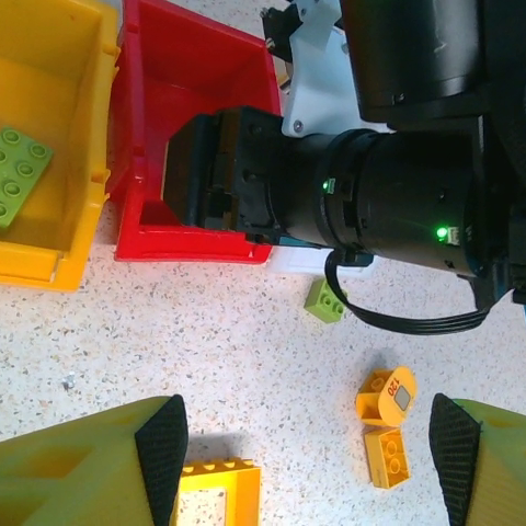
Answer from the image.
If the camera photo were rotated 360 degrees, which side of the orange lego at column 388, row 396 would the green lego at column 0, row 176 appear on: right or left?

Left

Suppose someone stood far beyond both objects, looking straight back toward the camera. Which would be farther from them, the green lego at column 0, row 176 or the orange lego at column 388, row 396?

The green lego

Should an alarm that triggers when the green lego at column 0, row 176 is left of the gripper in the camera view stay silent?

No

